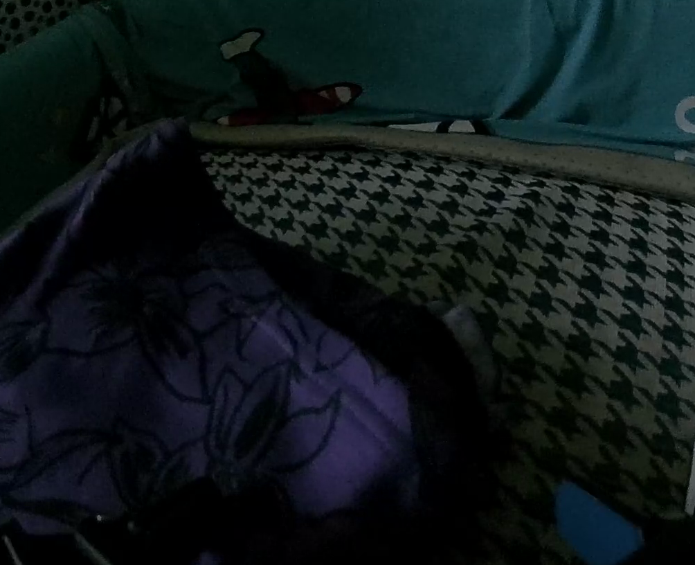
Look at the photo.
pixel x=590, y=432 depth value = 19.9cm
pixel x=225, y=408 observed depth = 16.8cm
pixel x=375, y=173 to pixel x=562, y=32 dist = 17.8cm
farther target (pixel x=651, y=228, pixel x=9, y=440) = Pixel x=651, y=228
